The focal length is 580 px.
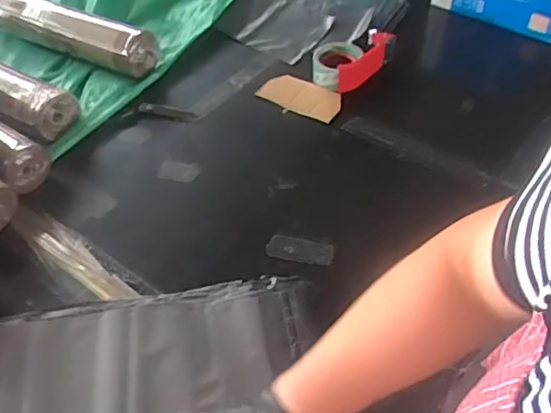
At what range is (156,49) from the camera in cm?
113.9

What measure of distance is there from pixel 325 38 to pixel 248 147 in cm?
32.0

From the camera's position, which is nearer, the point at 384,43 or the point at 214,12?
the point at 384,43

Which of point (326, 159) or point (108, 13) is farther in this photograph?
point (108, 13)

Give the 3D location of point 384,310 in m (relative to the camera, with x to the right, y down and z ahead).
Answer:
(0.089, 0.085, 0.477)

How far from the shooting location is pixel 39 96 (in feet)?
3.148

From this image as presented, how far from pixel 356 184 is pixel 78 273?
0.449 metres

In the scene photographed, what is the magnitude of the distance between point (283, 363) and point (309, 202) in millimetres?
301

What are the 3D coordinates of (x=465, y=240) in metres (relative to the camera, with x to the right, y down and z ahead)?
(0.151, 0.027, 0.469)

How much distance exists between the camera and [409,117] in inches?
42.02

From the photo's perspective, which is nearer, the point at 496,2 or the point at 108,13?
the point at 496,2

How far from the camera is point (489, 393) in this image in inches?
14.54

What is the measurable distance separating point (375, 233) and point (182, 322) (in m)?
0.328

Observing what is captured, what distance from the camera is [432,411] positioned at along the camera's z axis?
2.204ft

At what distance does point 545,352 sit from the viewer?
0.321 meters

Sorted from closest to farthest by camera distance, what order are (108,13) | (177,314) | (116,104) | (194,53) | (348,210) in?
(177,314)
(348,210)
(116,104)
(194,53)
(108,13)

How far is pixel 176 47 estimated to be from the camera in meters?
1.196

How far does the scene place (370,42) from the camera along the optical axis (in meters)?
1.110

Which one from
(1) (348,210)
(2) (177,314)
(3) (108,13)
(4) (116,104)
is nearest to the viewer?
(2) (177,314)

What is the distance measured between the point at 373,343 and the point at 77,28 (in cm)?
96.0

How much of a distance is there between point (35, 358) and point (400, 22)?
0.945 meters

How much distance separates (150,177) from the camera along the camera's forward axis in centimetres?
95.3

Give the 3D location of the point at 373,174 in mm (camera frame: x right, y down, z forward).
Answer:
(160, -52, 948)
